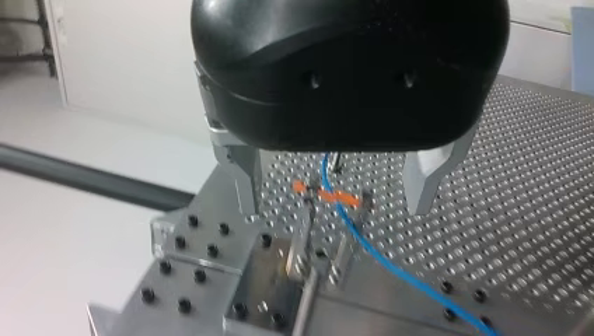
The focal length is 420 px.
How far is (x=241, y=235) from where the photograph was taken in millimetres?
402

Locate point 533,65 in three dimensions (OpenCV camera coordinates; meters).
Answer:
(0.715, -0.359, 1.322)

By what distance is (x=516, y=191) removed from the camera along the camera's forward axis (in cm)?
54.8

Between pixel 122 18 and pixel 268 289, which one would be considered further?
pixel 122 18

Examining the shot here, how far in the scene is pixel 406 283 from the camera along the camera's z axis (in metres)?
0.388

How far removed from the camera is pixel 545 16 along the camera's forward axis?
4.136 feet

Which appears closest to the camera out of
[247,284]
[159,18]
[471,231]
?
[247,284]

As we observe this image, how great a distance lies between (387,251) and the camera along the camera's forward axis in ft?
1.374

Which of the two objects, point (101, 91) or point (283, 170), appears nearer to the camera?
point (283, 170)

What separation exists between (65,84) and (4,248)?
767 millimetres

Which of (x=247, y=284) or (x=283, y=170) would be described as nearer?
(x=247, y=284)

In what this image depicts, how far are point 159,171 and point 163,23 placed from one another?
0.524 m

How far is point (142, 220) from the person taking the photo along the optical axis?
138.1 cm

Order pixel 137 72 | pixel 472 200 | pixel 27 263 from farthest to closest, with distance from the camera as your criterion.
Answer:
pixel 137 72, pixel 27 263, pixel 472 200

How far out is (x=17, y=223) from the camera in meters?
1.290

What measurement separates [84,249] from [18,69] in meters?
1.222

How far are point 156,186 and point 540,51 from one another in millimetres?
1272

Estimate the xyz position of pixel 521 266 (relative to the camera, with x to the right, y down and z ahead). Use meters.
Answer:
(0.223, 0.087, 0.434)

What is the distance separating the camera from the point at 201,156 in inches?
66.53

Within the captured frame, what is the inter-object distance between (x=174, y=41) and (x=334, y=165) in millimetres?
1218

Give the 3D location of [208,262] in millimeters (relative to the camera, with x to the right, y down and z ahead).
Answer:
(-81, 71, 370)

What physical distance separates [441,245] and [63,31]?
1.651 meters

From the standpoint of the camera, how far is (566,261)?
45.2 centimetres
